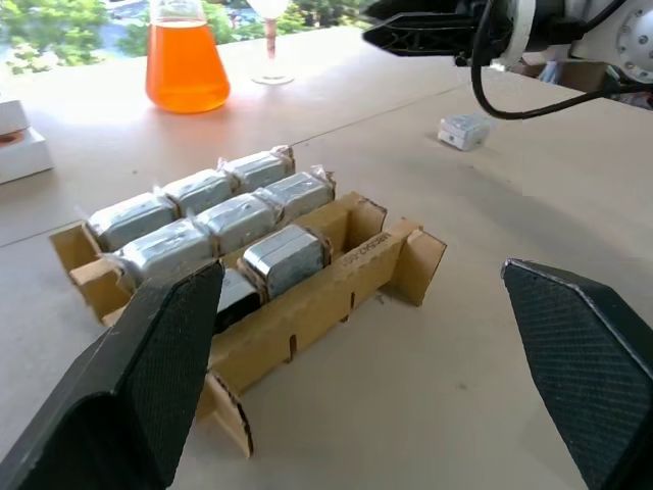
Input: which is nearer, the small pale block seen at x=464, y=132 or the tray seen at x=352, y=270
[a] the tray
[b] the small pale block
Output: a
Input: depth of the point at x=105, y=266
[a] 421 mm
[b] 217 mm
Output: b
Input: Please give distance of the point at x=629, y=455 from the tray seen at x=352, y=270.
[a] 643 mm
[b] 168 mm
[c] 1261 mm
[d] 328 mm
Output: b
